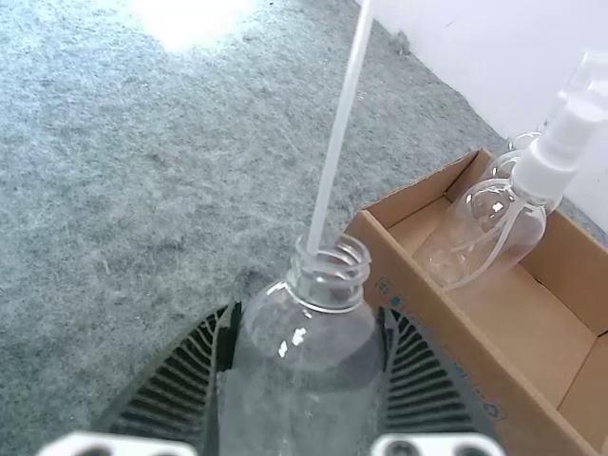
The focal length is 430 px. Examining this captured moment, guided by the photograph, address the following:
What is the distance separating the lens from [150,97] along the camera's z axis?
35.3cm

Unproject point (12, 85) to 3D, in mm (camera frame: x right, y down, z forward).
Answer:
(-217, -104, 308)

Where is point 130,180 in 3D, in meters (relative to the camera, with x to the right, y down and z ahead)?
(-0.123, -0.033, 0.290)

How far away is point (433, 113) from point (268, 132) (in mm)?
240

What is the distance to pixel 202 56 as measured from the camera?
42.1 cm

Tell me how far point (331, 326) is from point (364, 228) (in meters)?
0.149

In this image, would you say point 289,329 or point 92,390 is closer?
point 289,329

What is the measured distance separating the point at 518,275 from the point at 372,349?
290mm

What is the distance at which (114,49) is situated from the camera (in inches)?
14.85

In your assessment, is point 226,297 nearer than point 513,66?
Yes

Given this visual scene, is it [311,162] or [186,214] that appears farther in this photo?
[311,162]

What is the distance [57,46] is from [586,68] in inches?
15.40

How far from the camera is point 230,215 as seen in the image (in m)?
0.302

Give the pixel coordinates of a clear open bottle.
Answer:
(304, 352)

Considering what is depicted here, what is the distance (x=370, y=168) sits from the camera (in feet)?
1.315

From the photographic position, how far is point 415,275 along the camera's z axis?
0.793ft

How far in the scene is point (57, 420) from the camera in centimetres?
19.2

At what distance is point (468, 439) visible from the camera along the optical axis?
76 millimetres
